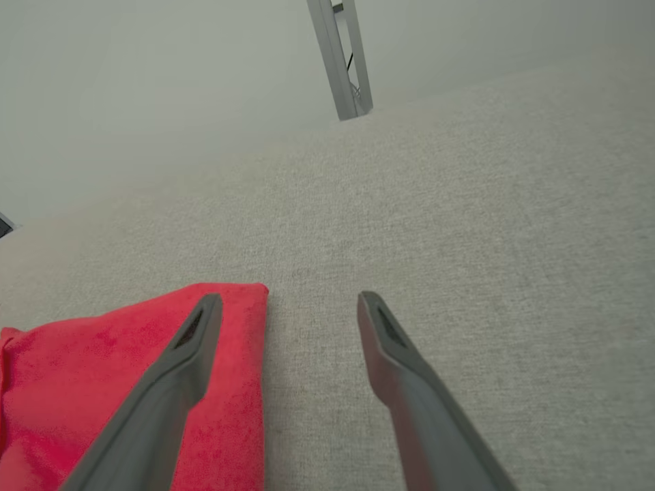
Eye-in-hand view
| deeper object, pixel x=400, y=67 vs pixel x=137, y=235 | pixel x=400, y=67 |
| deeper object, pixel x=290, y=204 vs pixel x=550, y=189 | pixel x=290, y=204 |
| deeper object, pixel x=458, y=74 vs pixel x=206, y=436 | pixel x=458, y=74 |
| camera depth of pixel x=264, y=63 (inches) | 23 |
